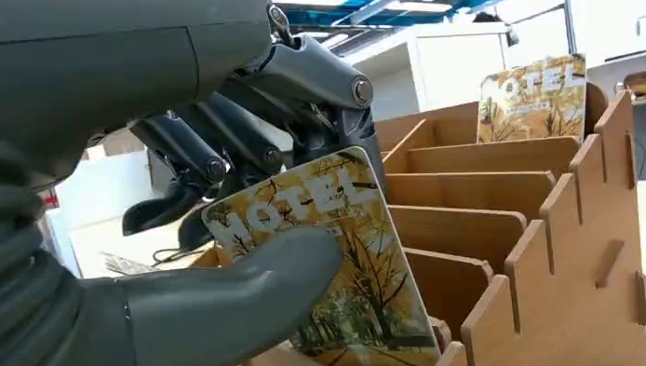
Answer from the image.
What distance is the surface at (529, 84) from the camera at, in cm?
18.7cm

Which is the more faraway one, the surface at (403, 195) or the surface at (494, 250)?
The surface at (403, 195)

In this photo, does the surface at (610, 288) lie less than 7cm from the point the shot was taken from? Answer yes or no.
No

